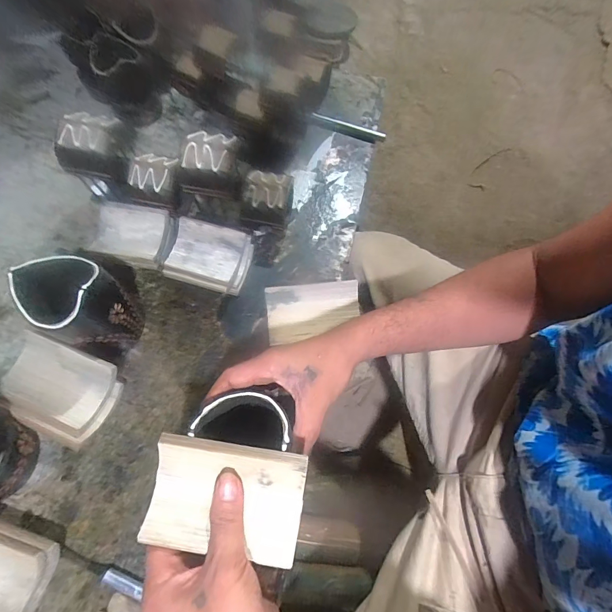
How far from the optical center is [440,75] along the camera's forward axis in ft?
3.780

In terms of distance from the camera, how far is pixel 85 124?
417 mm

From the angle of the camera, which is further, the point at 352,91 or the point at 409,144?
the point at 409,144

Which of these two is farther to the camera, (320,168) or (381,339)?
(320,168)

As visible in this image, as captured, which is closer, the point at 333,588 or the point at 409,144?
the point at 333,588

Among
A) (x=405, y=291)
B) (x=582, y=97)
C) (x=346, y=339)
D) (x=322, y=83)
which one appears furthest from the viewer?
(x=582, y=97)

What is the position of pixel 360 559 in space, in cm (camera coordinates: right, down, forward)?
(10.8, 49.6, 70.9)

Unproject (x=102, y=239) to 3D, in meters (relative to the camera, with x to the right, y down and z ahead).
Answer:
(-0.259, -0.084, 0.465)

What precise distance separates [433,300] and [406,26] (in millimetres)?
1170

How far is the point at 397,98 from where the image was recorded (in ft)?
3.643

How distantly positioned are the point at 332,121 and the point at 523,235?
32.01 inches

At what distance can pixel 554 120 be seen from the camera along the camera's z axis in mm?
1081

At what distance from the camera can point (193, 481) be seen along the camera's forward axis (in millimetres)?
283

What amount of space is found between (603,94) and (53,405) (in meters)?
1.469

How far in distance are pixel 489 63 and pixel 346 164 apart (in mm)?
953

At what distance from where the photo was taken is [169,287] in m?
0.474

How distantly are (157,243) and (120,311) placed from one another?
0.363 feet

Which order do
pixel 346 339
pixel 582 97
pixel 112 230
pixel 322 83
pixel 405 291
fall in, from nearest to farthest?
pixel 346 339
pixel 112 230
pixel 405 291
pixel 322 83
pixel 582 97

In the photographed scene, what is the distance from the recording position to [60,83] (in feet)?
1.970

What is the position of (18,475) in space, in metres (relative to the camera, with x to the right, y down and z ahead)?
(-0.302, 0.178, 0.384)

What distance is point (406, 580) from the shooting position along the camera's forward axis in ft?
1.385

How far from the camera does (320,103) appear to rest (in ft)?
1.998

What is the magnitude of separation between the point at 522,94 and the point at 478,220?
1.411 feet
